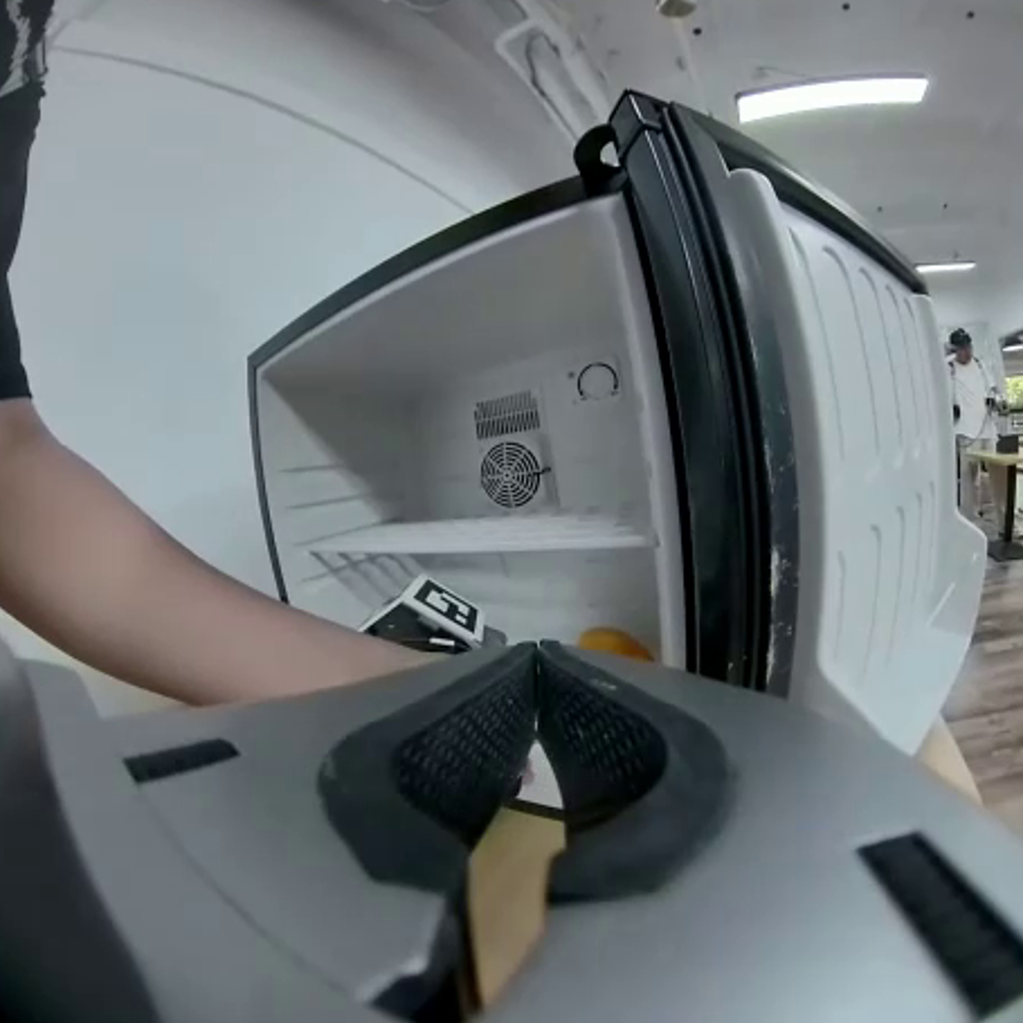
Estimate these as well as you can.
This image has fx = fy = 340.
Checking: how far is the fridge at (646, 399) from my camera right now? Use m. 0.16 m.
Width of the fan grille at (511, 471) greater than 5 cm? Yes
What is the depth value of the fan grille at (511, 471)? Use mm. The camera is 400 mm from the fan grille at (511, 471).
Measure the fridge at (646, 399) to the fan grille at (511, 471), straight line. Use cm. About 26 cm.
